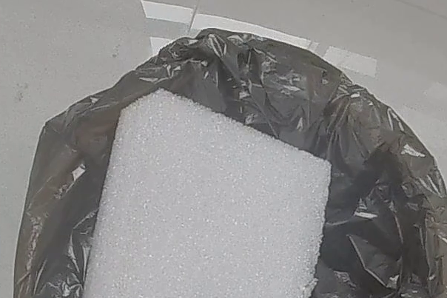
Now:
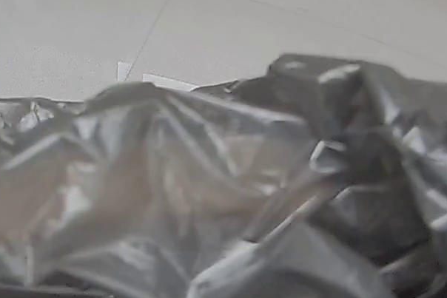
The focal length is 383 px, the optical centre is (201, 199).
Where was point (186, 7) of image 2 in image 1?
out of view
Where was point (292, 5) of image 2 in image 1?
out of view
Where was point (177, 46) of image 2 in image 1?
[222, 6]
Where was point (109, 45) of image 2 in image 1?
[170, 7]
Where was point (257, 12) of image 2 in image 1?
out of view
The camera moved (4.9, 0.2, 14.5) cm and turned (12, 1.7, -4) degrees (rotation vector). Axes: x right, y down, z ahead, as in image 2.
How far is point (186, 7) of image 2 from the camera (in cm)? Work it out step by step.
Match in image 1: out of view, so can't triangulate
Estimated depth ≈ 36.5 cm
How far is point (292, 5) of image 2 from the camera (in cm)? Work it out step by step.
Match in image 1: out of view, so can't triangulate
Estimated depth ≈ 36.9 cm
